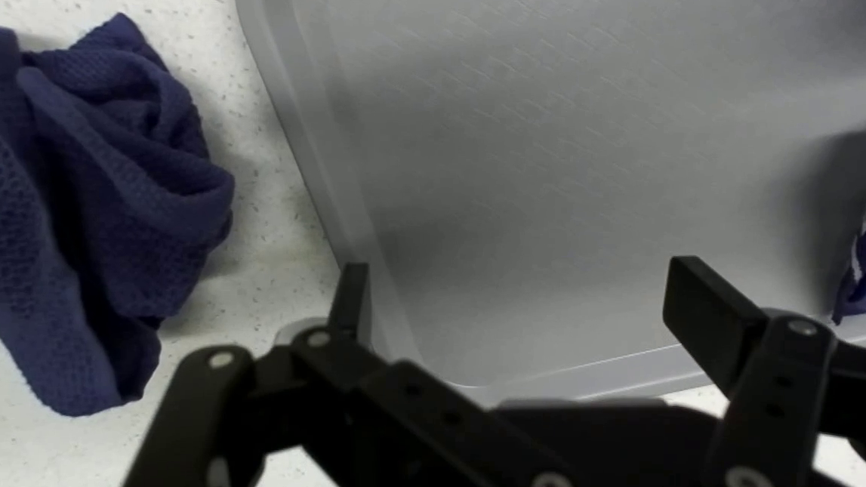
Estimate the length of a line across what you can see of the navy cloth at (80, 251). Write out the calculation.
Actual span ≈ 15.9 cm
Edge pixels: (80, 40), (80, 414)
Span in the image = 414 - 40 = 374 px
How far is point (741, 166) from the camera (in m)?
0.272
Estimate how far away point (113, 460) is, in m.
0.365
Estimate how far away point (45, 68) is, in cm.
23.3
